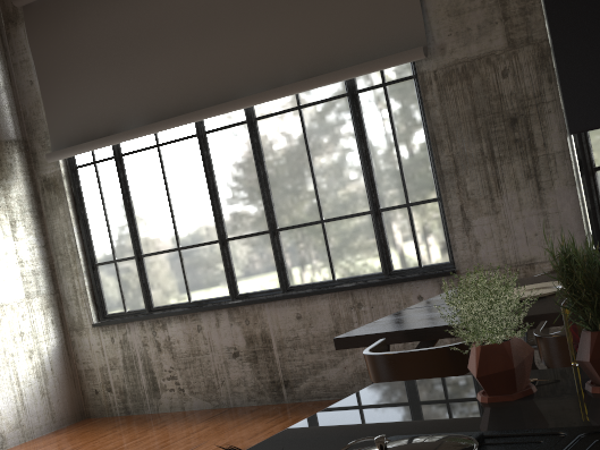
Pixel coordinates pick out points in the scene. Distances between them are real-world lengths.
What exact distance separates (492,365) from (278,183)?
285 inches

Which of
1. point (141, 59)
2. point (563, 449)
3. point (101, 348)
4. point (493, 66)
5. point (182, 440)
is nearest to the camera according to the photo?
point (563, 449)

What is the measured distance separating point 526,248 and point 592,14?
6.08 feet

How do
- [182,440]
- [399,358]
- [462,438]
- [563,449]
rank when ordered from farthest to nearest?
[182,440]
[399,358]
[563,449]
[462,438]

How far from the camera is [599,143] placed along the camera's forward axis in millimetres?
7500

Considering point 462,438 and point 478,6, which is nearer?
point 462,438

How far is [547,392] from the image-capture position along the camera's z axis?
2.02 m

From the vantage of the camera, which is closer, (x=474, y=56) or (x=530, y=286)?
(x=530, y=286)

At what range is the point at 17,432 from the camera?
10.1 metres

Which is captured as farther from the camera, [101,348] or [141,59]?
[101,348]

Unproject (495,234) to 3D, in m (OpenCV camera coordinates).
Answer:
(1.56, 0.07, 7.97)

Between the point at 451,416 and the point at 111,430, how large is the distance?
831cm

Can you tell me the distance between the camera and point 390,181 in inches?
337

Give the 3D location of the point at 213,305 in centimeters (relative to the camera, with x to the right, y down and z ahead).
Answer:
(-82, 77, 970)

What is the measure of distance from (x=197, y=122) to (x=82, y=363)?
303 centimetres

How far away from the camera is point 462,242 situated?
8134mm

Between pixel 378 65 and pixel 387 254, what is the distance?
5.35 feet

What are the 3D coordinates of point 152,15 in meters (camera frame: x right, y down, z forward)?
(-1.39, -1.99, 9.62)

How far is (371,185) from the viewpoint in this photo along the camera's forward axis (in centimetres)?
864

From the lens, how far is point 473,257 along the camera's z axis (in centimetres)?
809

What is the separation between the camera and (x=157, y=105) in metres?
9.72

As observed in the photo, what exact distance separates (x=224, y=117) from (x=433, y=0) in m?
2.43

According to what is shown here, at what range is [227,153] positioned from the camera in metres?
9.50
